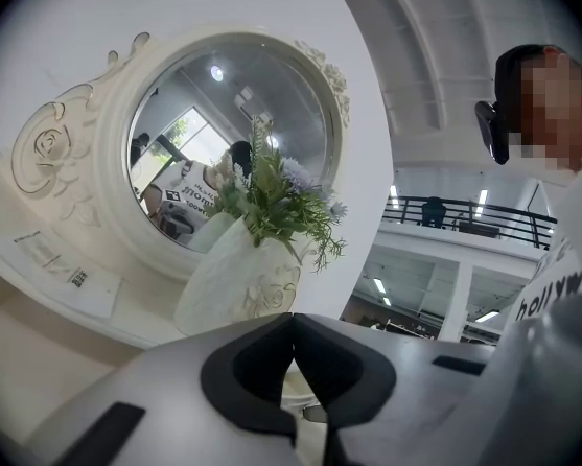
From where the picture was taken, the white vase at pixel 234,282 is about 21.3 cm away.
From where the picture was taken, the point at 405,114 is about 318.7 cm away.
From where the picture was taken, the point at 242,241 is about 21.3 cm away.
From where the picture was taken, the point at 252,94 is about 28.2 cm away.
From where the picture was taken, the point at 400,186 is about 444.7 cm away.
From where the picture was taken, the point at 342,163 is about 45.5 cm away.
